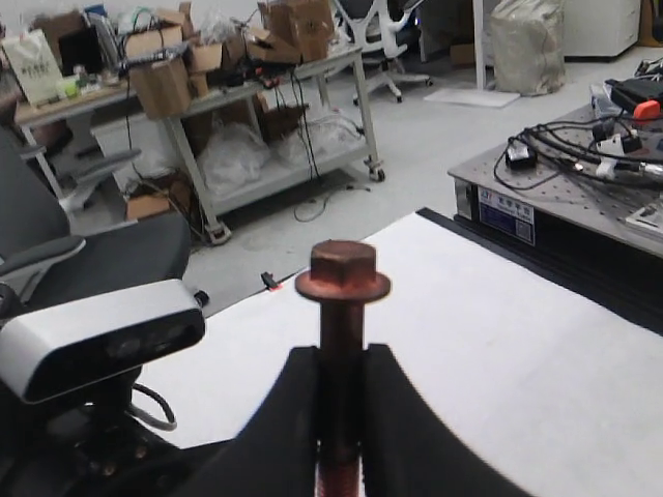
Input: Along the viewing direction, how far away is the copper-coloured bolt at (342,331)?
Output: 0.10 meters.
Input: For this image, is the surface at (608,238) less than 1 meter away from the camera?
Output: Yep.
Input: Does the surface at (188,26) sit beyond the 4.6 meters mark from the camera?
Output: Nope.
Input: Depth to the surface at (466,152), please.
Output: 2.58 meters.
